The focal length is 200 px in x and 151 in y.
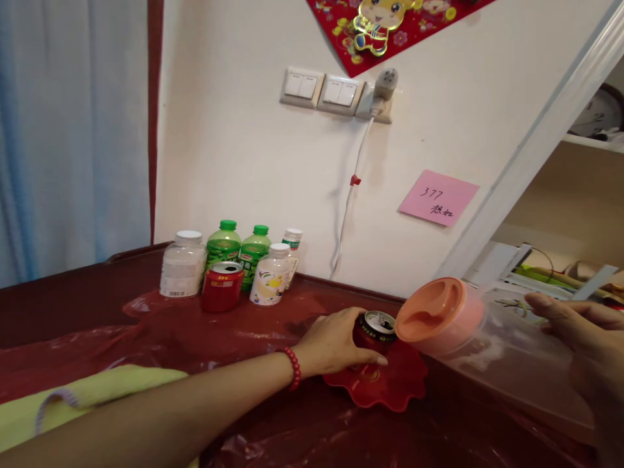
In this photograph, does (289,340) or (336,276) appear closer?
(289,340)

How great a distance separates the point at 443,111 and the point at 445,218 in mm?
307

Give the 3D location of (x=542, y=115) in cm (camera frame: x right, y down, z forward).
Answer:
(46.7, -31.6, 37.1)

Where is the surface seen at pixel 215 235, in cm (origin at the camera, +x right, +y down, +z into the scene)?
(-20.2, 0.3, 46.0)

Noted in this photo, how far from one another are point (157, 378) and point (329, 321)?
21.3 centimetres

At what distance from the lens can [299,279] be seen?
58.8 centimetres

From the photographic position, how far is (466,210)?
0.462 meters

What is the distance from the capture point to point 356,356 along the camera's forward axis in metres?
0.269

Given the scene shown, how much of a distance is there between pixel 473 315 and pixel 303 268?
463mm

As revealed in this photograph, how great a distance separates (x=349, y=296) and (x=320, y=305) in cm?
10.4

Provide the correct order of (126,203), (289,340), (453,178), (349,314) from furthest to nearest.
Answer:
(126,203), (453,178), (289,340), (349,314)

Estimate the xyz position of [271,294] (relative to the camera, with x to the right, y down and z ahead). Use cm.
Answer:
(-8.1, 16.7, 43.3)

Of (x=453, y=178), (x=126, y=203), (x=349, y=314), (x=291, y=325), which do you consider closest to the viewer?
(x=349, y=314)

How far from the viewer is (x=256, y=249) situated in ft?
1.627

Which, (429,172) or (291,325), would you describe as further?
(429,172)

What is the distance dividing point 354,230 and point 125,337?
488 mm

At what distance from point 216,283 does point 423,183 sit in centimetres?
52.1

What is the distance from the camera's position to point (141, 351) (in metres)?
0.312

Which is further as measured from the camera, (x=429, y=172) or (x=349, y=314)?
(x=429, y=172)

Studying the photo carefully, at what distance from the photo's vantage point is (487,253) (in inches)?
21.31

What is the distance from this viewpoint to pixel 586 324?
0.494 ft

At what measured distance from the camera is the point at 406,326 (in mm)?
259

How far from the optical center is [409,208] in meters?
0.485
